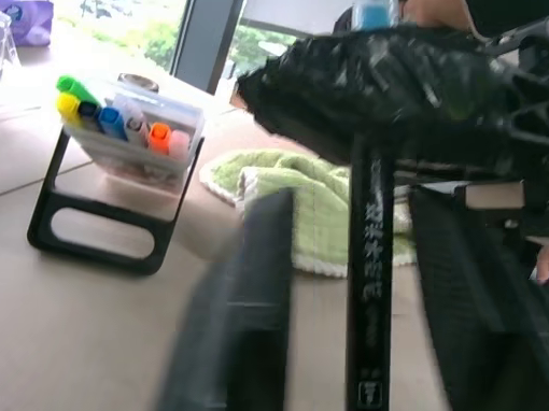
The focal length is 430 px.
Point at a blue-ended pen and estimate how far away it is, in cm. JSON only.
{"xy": [111, 122], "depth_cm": 22.8}
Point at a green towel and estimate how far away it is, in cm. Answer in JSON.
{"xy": [244, 175], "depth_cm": 33.7}
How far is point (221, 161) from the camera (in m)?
0.426
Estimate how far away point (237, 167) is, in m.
0.419
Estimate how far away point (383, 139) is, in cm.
9.5
